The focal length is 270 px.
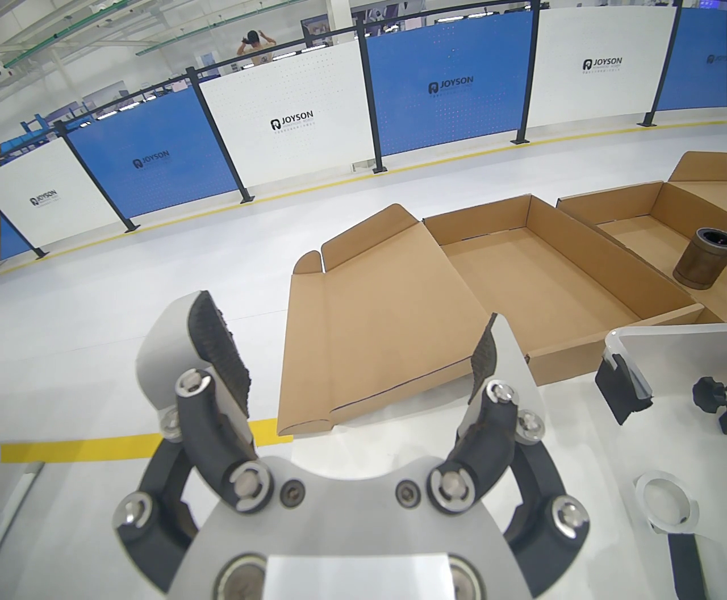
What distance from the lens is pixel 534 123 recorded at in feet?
8.388

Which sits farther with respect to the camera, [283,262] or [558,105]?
[558,105]

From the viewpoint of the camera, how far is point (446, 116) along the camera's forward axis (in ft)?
8.065

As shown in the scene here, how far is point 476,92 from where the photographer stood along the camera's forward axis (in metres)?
2.336

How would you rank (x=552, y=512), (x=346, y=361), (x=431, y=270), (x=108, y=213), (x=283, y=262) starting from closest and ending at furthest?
(x=552, y=512), (x=346, y=361), (x=431, y=270), (x=283, y=262), (x=108, y=213)

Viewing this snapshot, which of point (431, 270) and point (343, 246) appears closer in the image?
point (431, 270)

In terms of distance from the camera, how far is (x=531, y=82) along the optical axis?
2300 mm

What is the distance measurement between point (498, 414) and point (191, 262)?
91.28 inches

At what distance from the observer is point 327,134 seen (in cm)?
250.2

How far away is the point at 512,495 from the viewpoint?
0.755 ft

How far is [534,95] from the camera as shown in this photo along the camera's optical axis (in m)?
2.390

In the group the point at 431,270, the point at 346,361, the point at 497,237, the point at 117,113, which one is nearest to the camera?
the point at 346,361

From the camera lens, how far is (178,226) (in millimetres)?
2579

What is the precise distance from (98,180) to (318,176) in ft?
7.183

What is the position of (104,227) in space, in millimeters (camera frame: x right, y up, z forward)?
(-2697, 791, 2819)

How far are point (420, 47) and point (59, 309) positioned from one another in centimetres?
348.4

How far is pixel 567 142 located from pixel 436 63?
1388 mm

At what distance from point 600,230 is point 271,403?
3.491 feet

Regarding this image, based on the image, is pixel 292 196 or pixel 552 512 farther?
pixel 292 196

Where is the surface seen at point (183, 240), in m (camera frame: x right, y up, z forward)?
(-1.461, 0.517, 2.315)

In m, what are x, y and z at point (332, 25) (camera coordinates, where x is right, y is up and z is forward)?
(-0.178, 2.459, 2.289)

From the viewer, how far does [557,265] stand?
1.398ft

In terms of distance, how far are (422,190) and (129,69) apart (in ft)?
11.021
